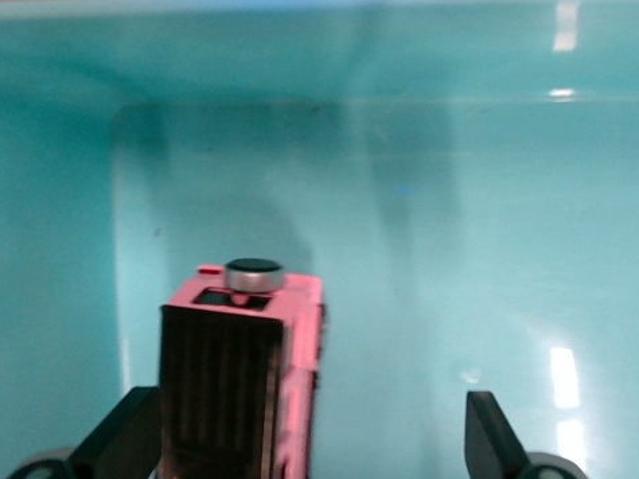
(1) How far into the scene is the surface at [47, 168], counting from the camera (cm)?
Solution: 17.4 cm.
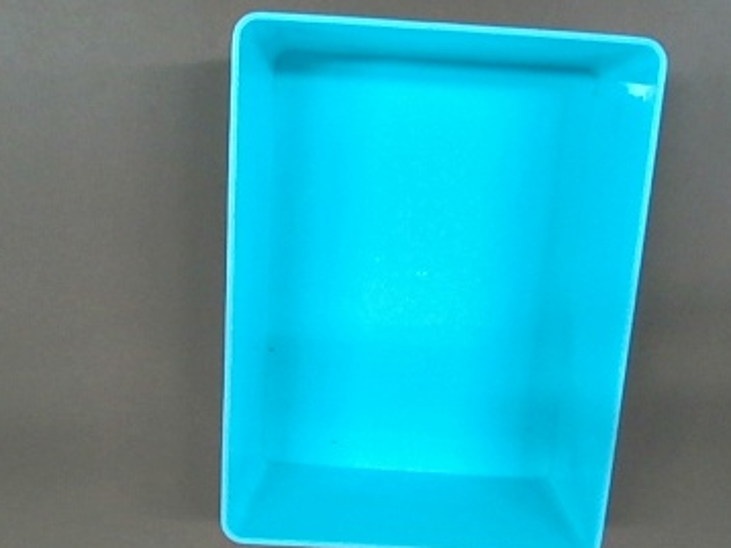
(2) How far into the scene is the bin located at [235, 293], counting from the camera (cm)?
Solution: 46.5 cm.
